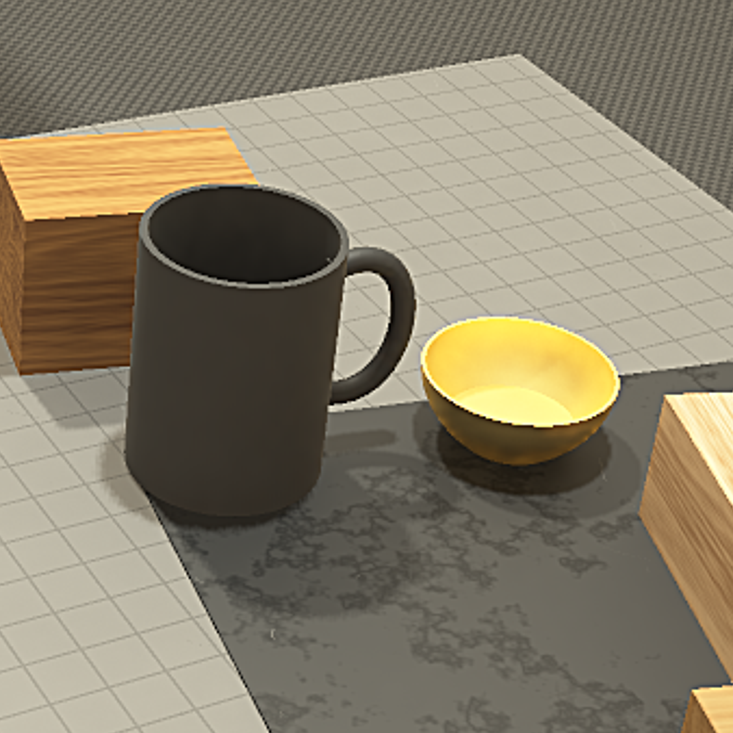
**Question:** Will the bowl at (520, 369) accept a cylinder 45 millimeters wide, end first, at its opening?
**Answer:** yes

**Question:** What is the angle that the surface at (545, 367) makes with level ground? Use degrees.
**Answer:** 59

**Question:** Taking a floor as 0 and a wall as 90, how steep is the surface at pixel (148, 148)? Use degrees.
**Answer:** 0

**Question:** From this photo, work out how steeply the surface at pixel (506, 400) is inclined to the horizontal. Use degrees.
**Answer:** 0

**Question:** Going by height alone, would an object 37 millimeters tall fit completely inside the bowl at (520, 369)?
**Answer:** no

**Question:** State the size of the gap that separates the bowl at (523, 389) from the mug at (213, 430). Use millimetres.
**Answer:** 11

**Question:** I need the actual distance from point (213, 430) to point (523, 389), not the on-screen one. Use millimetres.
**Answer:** 165

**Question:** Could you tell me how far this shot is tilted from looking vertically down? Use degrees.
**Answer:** 58

